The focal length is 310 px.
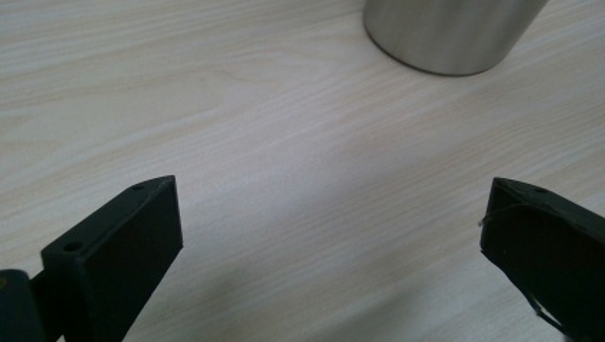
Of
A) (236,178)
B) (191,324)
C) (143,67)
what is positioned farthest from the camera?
(143,67)

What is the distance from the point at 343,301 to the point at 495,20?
0.137 meters

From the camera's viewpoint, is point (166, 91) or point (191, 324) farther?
point (166, 91)

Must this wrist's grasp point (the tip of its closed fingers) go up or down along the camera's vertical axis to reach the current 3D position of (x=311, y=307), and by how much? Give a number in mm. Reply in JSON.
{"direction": "down", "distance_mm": 40}

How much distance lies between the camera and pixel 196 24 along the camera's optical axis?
0.179 meters

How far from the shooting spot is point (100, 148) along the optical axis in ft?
0.446

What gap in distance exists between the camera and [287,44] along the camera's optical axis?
0.173 m

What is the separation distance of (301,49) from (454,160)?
0.099m

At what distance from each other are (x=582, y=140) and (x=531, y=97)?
31 mm

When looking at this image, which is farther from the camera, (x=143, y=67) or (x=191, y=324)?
(x=143, y=67)

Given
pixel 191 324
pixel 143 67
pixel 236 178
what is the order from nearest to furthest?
pixel 191 324
pixel 236 178
pixel 143 67

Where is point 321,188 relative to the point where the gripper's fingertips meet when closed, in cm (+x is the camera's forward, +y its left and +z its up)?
(1.6, 0.2, 0.0)

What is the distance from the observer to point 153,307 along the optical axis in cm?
10.5

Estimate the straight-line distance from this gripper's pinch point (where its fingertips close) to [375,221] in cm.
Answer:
2.5

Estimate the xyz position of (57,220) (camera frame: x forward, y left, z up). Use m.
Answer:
(0.120, 0.096, -0.019)

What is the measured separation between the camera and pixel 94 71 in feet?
0.518

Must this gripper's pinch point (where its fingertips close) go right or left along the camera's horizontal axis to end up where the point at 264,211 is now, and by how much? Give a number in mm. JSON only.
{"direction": "left", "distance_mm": 25}

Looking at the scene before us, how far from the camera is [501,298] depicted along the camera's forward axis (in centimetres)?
11.0

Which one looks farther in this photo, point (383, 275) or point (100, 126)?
point (100, 126)

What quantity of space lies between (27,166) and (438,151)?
17.9cm

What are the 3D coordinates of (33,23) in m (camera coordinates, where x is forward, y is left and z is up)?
(0.174, 0.152, 0.084)

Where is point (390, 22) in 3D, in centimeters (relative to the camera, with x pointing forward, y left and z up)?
(15.7, -4.5, 7.6)

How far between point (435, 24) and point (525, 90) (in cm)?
6.4

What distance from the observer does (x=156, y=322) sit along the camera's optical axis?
0.104m

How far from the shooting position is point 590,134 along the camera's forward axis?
0.149 metres

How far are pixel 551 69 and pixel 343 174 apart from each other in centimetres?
14.0

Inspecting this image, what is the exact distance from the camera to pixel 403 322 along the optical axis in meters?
0.105
